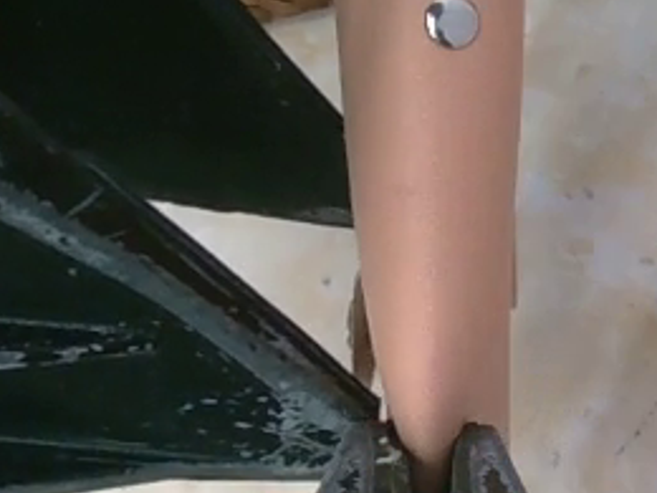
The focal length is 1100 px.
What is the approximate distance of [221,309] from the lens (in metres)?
0.140

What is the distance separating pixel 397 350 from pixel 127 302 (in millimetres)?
34

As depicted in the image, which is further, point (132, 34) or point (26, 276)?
point (132, 34)

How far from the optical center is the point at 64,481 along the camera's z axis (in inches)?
6.10

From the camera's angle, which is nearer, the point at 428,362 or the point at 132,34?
the point at 428,362

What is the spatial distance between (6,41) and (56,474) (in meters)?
0.078

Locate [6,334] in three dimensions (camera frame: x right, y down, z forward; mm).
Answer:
(-40, 11, 144)

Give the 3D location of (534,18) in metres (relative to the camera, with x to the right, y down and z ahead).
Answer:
(0.052, -0.056, 0.270)

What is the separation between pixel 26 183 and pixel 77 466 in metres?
0.047

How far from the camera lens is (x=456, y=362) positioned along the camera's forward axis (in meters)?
0.136

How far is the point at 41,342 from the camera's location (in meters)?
0.144

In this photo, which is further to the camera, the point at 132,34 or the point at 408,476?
the point at 132,34

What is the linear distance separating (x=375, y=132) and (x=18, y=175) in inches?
1.70

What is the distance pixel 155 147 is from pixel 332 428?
7.4 centimetres

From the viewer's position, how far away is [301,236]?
289 mm

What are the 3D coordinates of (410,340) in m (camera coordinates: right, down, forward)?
(0.011, 0.012, 0.137)

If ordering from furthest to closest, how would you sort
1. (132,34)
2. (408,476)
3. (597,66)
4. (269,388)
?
(597,66) → (132,34) → (269,388) → (408,476)

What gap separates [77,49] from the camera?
19.3 cm

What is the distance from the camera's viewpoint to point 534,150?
0.258 meters

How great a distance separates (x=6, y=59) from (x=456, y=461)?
0.114m

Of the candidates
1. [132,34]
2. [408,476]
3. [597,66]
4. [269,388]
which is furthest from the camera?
[597,66]

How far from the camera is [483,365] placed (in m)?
0.137

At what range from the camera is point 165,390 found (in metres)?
0.149
